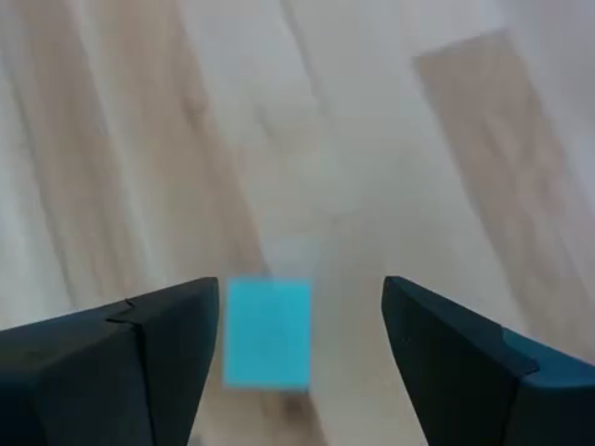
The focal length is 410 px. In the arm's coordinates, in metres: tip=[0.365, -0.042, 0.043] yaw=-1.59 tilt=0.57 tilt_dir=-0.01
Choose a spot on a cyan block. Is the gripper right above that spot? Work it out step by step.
Cyan block: at (268, 320)
Going straight down, the gripper lands at: (293, 301)
Gap right in the picture ~ -0.009 m
Gap up in the picture ~ -0.007 m
Picture right, in the arm's axes = (cos(yaw), sin(yaw)) = (cos(-1.59), sin(-1.59)) = (-0.019, -1.000)
Picture up, in the arm's axes = (-sin(yaw), cos(yaw)) = (1.000, -0.019)
Move = gap right * picture right + gap up * picture up = -0.009 * (-0.019, -1.000) + (-0.007) * (1.000, -0.019) = (-0.007, 0.009) m
Goal = tip + move = (0.365, -0.042) + (-0.007, 0.009) = (0.358, -0.033) m
Distance to move = sqrt((-0.007)**2 + 0.009**2) = 0.011 m
Lined up (within 0.02 m)? 0.011 < 0.02, so yes
